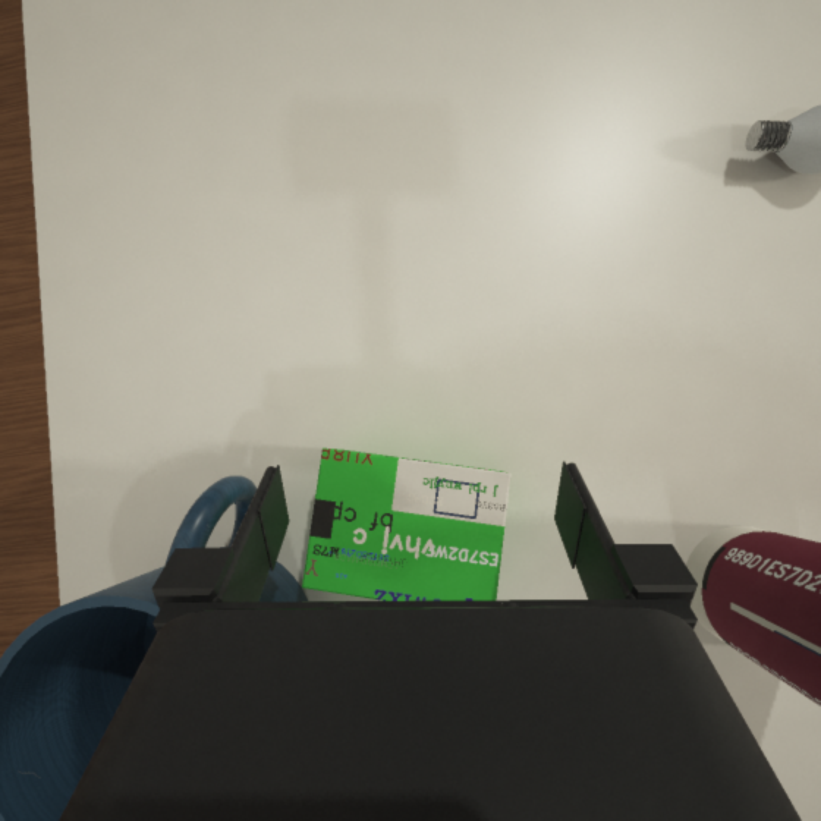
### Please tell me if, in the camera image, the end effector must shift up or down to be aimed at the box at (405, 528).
Looks like down.

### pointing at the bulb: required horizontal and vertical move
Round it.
Jog 6 inches to the right and 4 inches up.

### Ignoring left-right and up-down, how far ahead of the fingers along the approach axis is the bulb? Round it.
4 inches.

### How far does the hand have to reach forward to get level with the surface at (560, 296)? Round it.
Approx. 4 inches.

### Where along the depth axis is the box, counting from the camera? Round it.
Roughly 7 inches.

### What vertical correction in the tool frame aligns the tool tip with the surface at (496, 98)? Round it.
A correction of 4 inches up.

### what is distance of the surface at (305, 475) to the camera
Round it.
The camera is 9 inches from the surface at (305, 475).

